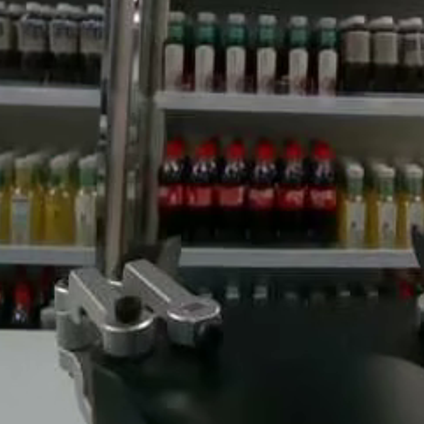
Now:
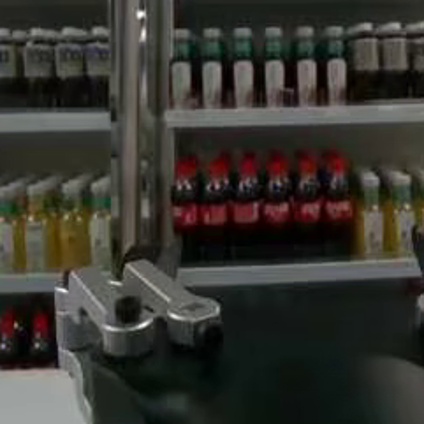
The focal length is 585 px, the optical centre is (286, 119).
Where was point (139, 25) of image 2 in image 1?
[134, 6]
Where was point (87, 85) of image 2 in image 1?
[80, 62]
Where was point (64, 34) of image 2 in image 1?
[59, 10]
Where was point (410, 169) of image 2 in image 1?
[395, 163]
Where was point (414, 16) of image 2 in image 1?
[407, 12]
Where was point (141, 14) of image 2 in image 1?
out of view
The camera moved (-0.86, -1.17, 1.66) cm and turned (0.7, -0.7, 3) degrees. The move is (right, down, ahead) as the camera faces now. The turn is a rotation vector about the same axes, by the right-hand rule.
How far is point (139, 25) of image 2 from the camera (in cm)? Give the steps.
In image 1: (134, 6)
Lens distortion: small
With the camera's turn undone = (134, 6) rotated by (-0.7, 0.7, -3) degrees = (136, 22)
Parallax in x = 136 - 139 = -3 px, too small to triangulate
Depth: about 120.1 cm
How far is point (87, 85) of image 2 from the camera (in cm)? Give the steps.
In image 1: (80, 62)
Lens distortion: small
With the camera's turn undone = (80, 62) rotated by (-0.7, 0.7, -3) degrees = (86, 80)
Parallax in y = 80 - 85 = -5 px, too small to triangulate
Depth: about 136.1 cm
